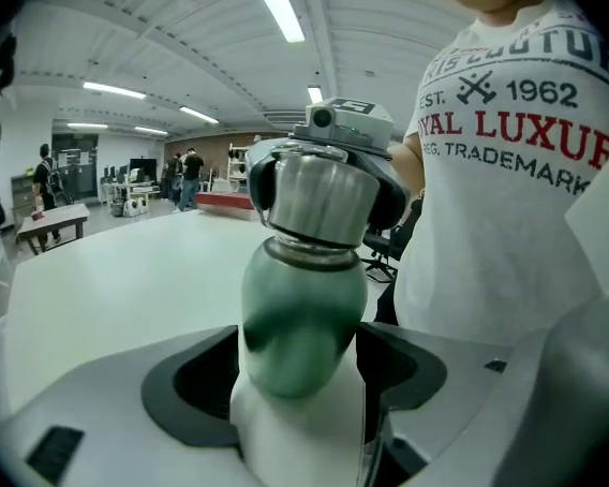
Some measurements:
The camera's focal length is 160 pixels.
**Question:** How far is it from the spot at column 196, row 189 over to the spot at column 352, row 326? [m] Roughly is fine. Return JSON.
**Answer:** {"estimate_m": 4.54}

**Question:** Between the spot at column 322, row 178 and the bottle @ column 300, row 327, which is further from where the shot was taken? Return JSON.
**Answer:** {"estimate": "bottle @ column 300, row 327"}

